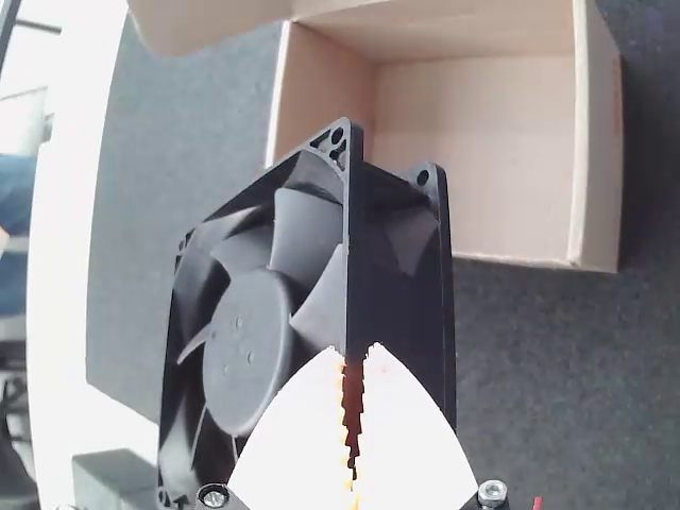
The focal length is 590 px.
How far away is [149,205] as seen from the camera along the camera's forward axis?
540 millimetres

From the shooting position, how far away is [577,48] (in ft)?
0.680

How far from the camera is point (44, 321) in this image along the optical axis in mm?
729

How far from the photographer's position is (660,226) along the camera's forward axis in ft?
0.868

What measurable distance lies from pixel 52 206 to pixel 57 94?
18.5 centimetres

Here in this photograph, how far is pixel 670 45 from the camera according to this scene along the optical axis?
0.841 feet

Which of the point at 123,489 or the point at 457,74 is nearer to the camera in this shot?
the point at 457,74

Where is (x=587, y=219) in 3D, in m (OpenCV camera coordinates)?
(0.094, -0.019, 0.213)

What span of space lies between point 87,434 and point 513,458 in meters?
0.549

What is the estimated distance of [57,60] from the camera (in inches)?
30.33

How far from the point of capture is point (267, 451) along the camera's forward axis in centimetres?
11.3

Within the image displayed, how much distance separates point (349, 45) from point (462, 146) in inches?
3.73

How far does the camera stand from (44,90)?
2.298 meters

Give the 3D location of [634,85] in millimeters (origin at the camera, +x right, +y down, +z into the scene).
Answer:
(158, -101, 272)

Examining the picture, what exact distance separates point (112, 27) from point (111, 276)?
13.22 inches

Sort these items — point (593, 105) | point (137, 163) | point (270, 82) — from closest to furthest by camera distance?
point (593, 105), point (270, 82), point (137, 163)

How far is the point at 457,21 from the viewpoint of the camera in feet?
0.921

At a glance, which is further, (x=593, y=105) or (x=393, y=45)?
(x=393, y=45)

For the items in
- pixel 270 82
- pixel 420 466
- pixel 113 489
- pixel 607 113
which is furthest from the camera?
pixel 113 489

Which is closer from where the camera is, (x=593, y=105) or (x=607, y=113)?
(x=593, y=105)

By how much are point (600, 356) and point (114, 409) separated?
515 mm

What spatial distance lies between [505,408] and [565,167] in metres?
0.140

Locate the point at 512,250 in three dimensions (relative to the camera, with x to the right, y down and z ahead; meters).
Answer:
(0.092, -0.010, 0.318)
